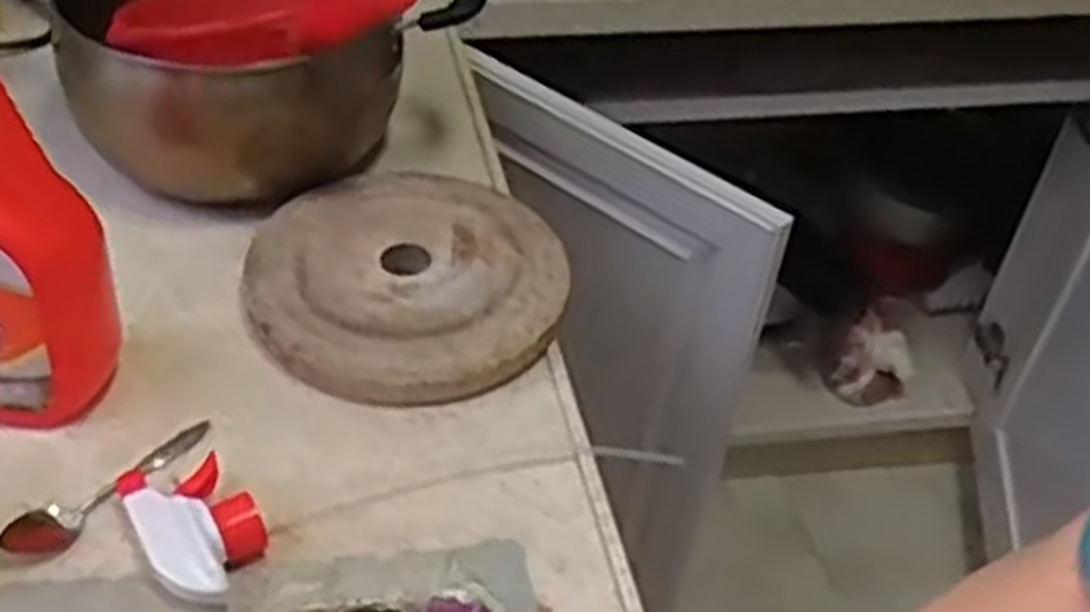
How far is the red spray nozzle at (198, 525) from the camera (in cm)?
62.4
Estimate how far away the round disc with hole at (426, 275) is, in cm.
79.4
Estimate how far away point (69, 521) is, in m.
0.641
